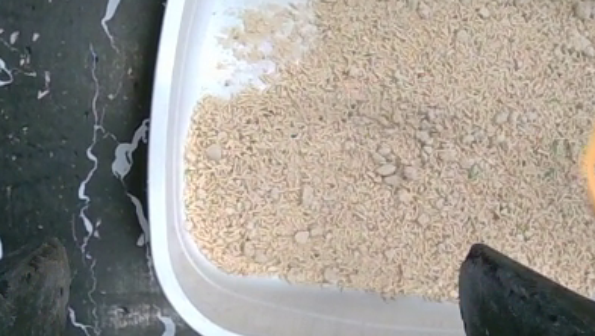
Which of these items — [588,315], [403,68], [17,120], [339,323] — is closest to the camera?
[588,315]

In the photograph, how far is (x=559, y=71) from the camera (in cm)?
45.3

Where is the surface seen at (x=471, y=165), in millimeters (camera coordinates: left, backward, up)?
(-115, -440, 1)

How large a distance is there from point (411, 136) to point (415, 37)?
0.212 ft

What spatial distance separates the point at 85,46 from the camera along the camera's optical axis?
0.38 meters

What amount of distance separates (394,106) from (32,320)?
1.068ft

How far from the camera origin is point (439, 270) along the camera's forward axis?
44.4 centimetres

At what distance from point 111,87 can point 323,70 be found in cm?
13.1

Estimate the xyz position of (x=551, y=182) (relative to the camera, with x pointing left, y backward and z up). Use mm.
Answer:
(-175, -456, -10)

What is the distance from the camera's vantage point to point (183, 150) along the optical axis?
0.39m

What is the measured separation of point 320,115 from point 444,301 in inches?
6.07

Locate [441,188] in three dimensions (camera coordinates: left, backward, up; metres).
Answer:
(-0.095, -0.438, -0.014)

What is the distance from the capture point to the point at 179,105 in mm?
382

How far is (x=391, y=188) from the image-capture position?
0.43 m

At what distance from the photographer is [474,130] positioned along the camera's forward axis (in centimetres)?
43.8

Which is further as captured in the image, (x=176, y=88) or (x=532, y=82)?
(x=532, y=82)

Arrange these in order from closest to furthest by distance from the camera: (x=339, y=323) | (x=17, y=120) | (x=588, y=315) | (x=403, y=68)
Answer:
(x=588, y=315)
(x=17, y=120)
(x=339, y=323)
(x=403, y=68)

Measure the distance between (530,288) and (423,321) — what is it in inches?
13.41

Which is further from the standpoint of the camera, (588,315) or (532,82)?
(532,82)

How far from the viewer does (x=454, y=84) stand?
0.43 meters

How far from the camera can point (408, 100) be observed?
1.386ft

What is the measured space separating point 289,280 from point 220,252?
50mm

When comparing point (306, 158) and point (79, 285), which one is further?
point (306, 158)
